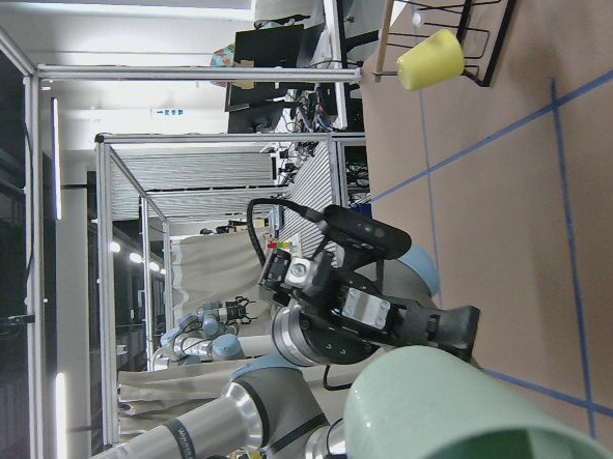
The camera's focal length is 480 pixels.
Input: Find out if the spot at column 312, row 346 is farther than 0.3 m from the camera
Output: yes
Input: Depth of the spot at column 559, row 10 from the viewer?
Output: 0.623 m
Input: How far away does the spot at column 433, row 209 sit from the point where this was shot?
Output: 1.023 m
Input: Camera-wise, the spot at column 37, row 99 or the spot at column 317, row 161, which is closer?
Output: the spot at column 37, row 99
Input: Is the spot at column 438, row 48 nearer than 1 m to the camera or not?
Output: yes
